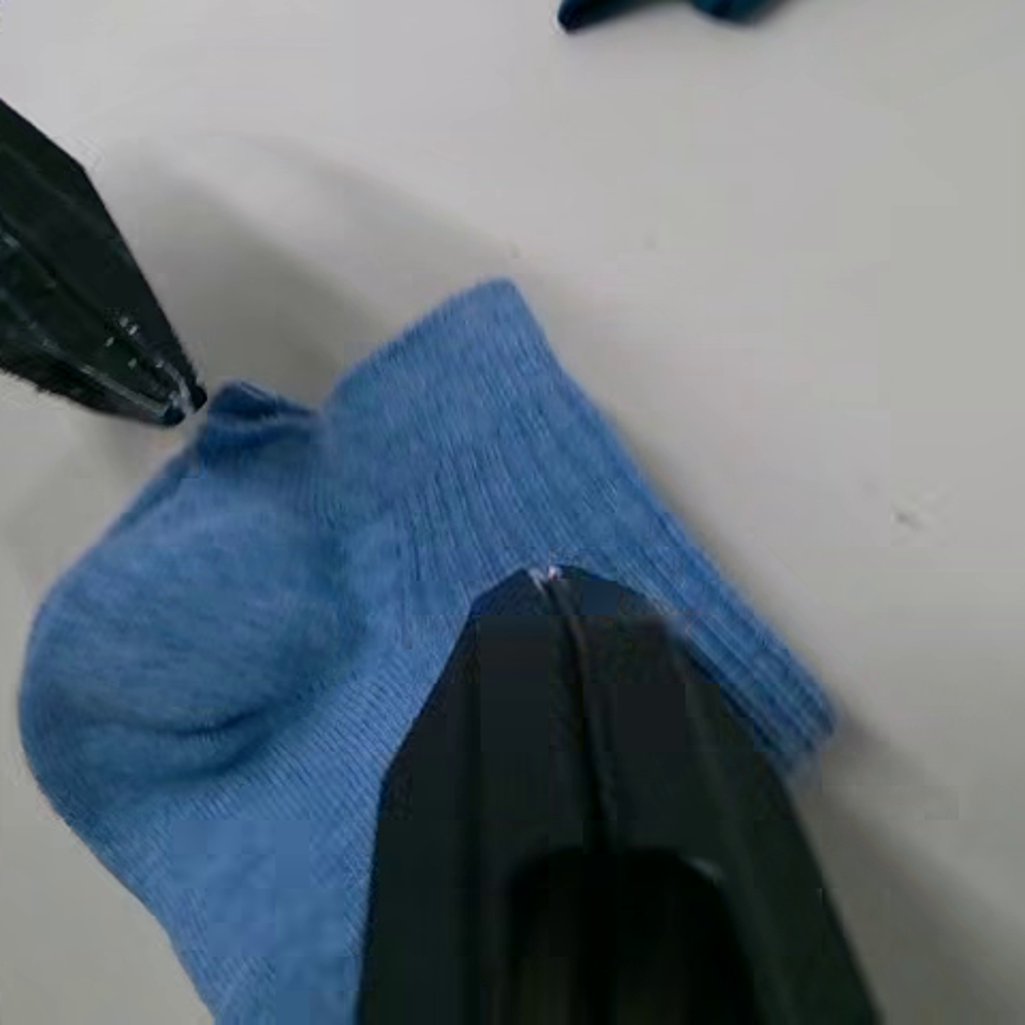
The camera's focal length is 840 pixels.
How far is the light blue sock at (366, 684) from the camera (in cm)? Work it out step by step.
Real span: about 9.3 cm
Edge pixels: (115, 875), (639, 478)
Span in pixels = sqrt((639 - 115)^2 + (875 - 478)^2) = 657 px
Depth = focal length * real span / span in pixels = 840 * 9.3 / 657 = 11.9 cm
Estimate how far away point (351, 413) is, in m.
0.140
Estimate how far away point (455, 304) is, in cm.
14.8
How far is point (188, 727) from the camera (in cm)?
11.6
